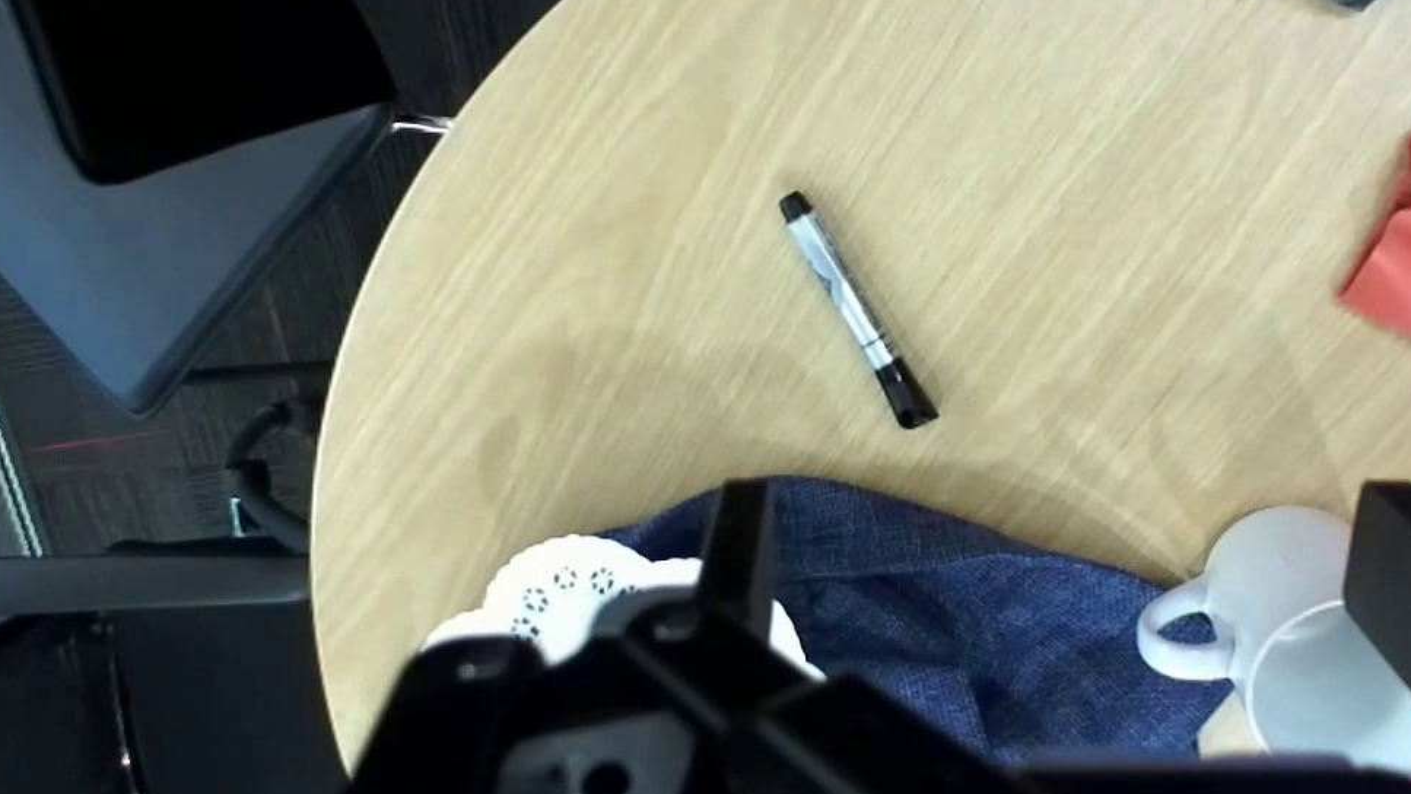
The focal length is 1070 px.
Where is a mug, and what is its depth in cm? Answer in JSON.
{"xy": [1331, 704], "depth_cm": 46.8}
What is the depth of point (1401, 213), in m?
0.494
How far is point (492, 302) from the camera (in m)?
0.572
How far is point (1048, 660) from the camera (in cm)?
58.3
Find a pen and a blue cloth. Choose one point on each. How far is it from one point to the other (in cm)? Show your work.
Pen: pixel (909, 400), depth ≈ 54.9 cm
Blue cloth: pixel (981, 623), depth ≈ 58.4 cm
Gap across the image ≈ 12.9 cm
Depth gap = 58.4 − 54.9 = 3.5 cm
Total distance = √(gap across the image² + depth gap²) = √(12.9² + 3.5²) = 13.4 cm
